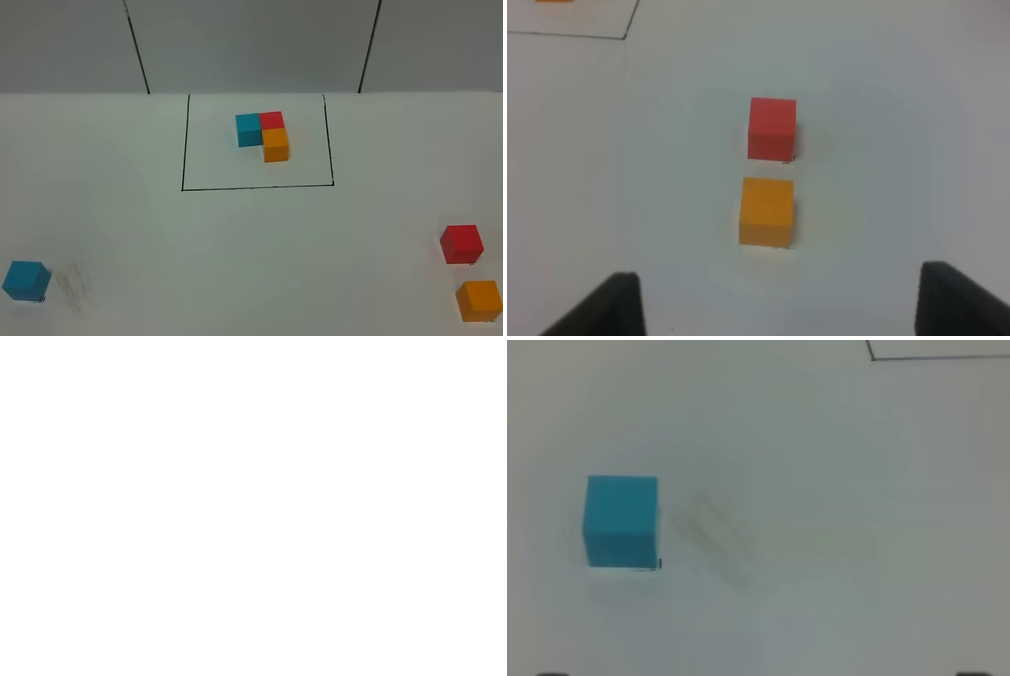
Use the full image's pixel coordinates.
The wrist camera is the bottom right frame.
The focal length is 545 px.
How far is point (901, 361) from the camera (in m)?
0.408
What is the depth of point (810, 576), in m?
0.311
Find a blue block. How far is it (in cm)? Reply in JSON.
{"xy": [621, 520], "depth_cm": 27.4}
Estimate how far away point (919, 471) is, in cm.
35.3
